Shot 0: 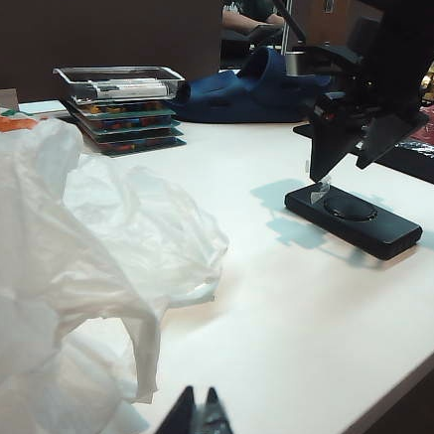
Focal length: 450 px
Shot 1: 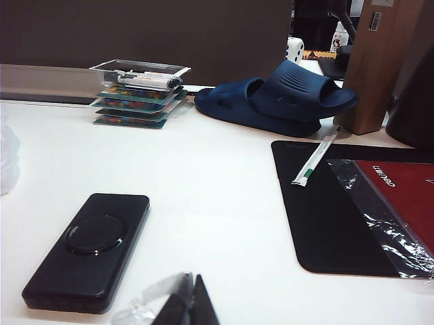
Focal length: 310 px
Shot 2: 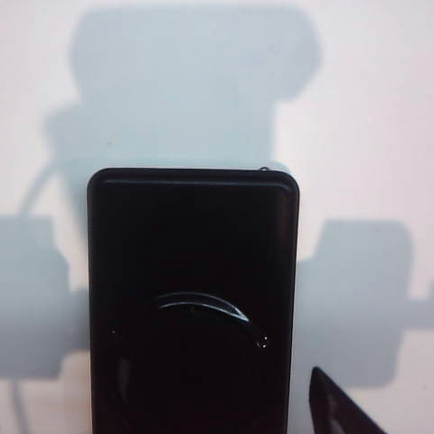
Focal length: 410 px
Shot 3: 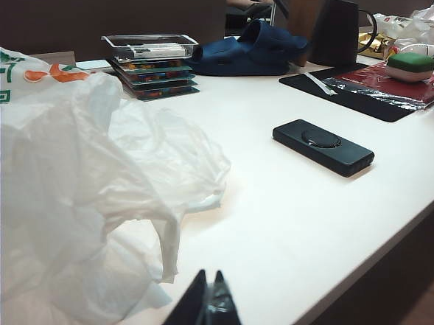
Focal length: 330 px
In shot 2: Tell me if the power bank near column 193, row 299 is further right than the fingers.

yes

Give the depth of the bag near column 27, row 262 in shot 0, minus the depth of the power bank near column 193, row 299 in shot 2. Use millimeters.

67

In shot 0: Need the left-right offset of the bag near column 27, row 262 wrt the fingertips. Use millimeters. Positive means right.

-88

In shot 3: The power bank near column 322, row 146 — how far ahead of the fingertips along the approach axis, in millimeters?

353

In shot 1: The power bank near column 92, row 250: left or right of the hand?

left

